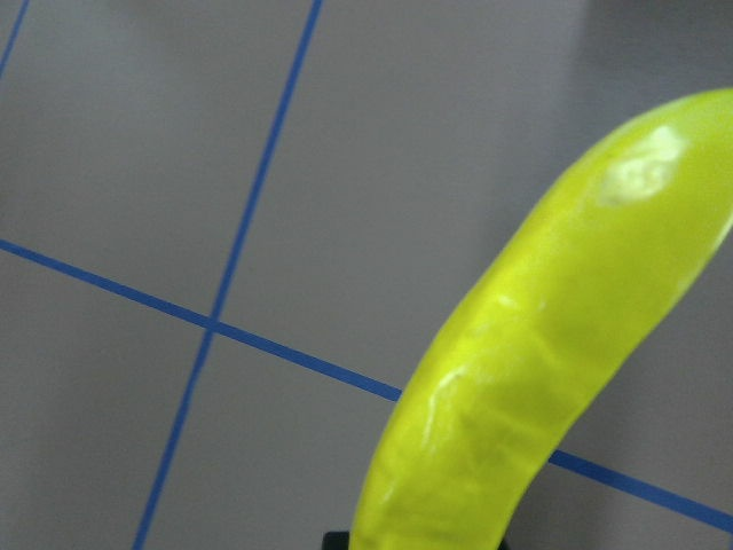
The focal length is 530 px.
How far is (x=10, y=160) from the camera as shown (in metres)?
0.589

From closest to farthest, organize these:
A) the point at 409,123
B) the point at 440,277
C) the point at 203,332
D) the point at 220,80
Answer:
the point at 440,277 → the point at 409,123 → the point at 203,332 → the point at 220,80

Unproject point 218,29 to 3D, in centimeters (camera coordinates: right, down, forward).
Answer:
(-14.8, -24.2, 52.4)

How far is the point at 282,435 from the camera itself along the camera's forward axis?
16.65 inches

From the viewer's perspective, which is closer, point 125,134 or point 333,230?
point 333,230

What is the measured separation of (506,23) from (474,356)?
37.7cm

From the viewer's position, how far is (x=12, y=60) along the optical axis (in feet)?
2.037

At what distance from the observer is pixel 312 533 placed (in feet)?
1.314

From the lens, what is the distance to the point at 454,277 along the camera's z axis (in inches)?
15.77

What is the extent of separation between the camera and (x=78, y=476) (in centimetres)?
48.1

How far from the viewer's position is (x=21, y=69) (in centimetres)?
61.2

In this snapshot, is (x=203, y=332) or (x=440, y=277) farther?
(x=203, y=332)

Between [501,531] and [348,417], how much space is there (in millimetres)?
289

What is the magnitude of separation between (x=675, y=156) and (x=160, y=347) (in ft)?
1.450

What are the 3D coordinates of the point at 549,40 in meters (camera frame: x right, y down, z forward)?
(0.141, -0.180, 0.409)

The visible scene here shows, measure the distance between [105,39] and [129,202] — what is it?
19.9 centimetres

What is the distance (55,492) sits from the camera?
1.595 ft

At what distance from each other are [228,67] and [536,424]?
48.3 centimetres

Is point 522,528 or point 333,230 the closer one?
point 522,528

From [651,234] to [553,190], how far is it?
0.093 feet

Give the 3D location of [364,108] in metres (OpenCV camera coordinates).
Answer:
(-0.002, -0.141, 0.452)

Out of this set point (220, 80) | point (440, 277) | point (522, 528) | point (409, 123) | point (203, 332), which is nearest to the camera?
point (522, 528)

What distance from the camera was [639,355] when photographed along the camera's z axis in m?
0.351
